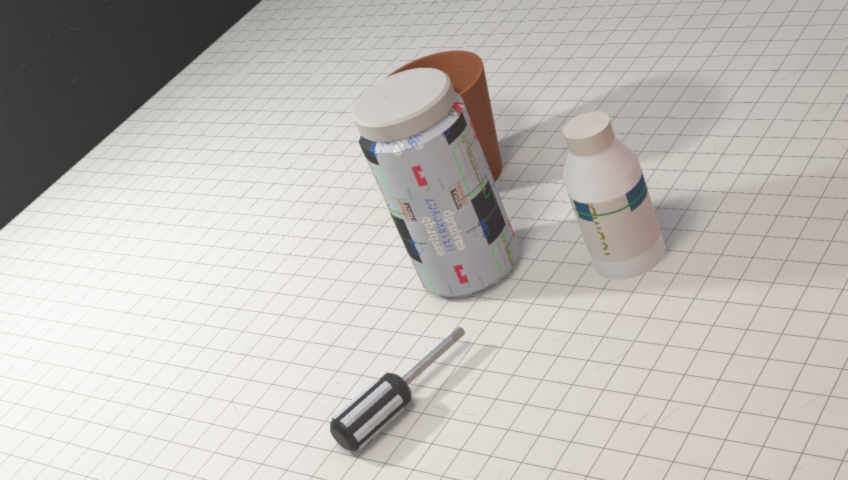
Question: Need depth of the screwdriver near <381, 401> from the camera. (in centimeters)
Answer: Looks like 81.4 centimeters.

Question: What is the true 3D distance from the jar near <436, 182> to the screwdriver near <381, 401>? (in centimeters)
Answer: Around 14.5 centimeters, point to point.

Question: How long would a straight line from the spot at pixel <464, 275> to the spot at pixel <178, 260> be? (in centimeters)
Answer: The distance is about 30.2 centimeters.

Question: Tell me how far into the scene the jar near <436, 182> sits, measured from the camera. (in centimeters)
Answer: Approximately 84.9 centimeters.

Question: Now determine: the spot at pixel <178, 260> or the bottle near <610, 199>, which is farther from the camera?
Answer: It's the spot at pixel <178, 260>.

